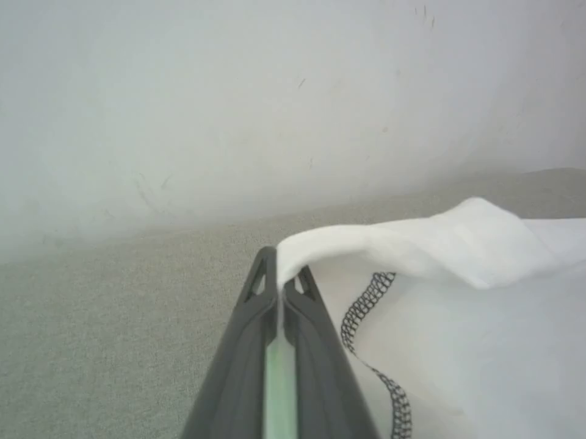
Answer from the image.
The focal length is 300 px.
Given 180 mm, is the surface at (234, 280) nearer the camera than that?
No
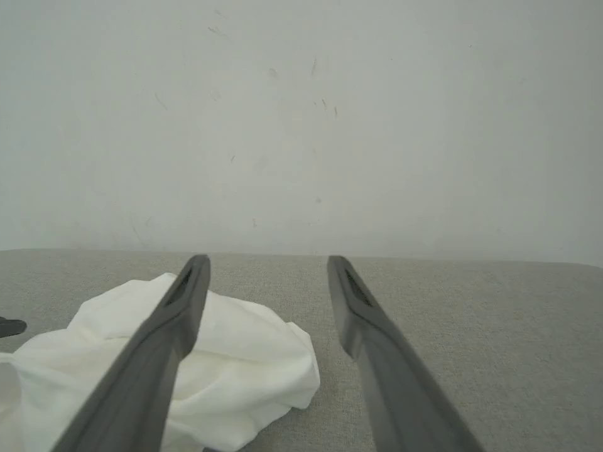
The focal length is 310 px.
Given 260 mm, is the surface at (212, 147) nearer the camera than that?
No
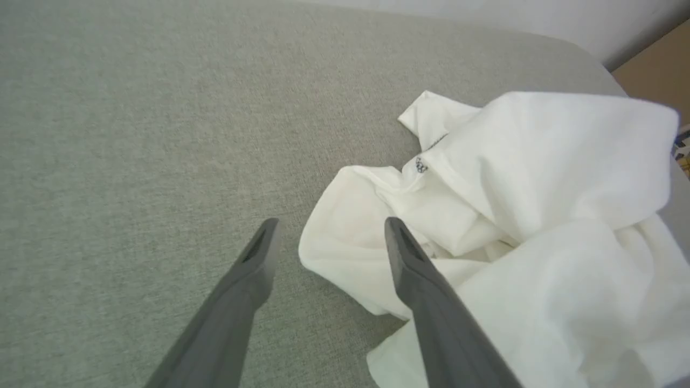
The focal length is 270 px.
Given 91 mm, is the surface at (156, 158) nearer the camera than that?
No
